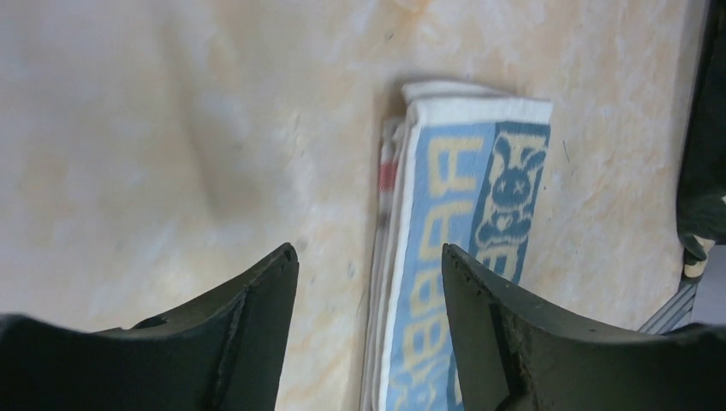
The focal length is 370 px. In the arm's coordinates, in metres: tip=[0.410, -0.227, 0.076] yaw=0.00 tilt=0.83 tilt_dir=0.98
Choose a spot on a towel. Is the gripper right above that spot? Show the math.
Towel: at (465, 147)
Going straight down, the gripper lands at: (308, 220)
Offset right in the picture: about 0.091 m
Offset up in the picture: about 0.038 m
Picture right, in the arm's axes = (cos(yaw), sin(yaw)) = (cos(0.00), sin(0.00)) = (1.000, 0.000)
Picture up, in the arm's axes = (-sin(yaw), cos(yaw)) = (0.000, 1.000)
Move = offset right * picture right + offset up * picture up = 0.091 * (1.000, 0.000) + 0.038 * (0.000, 1.000) = (0.091, 0.038) m
Goal = tip + move = (0.410, -0.227) + (0.091, 0.038) = (0.501, -0.189) m
Distance to move = sqrt(0.091^2 + 0.038^2) = 0.099 m
Lined up (within 0.02 m)? 0.099 >= 0.02, so no
